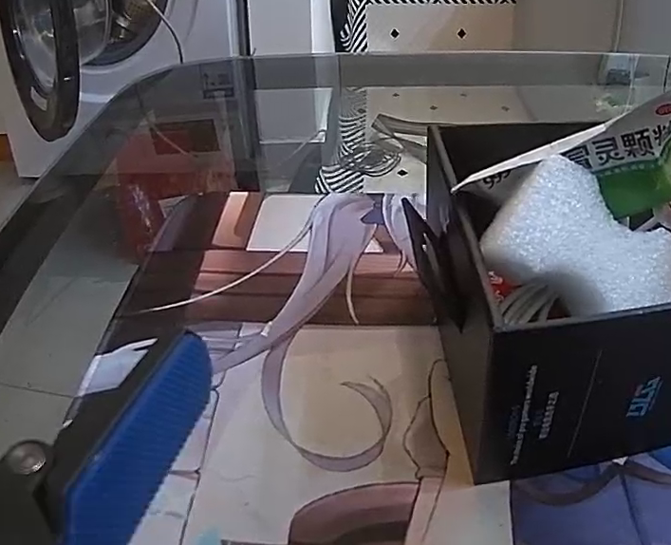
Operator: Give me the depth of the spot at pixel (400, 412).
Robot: Maybe 8.3 inches.
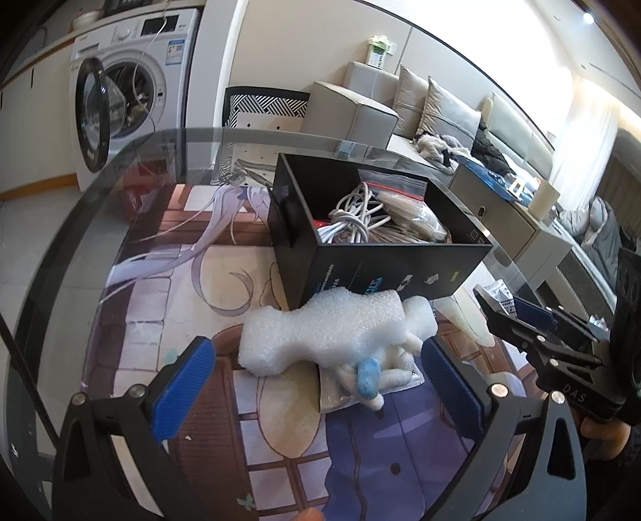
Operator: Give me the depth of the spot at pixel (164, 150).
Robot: Maybe 12.7 inches.
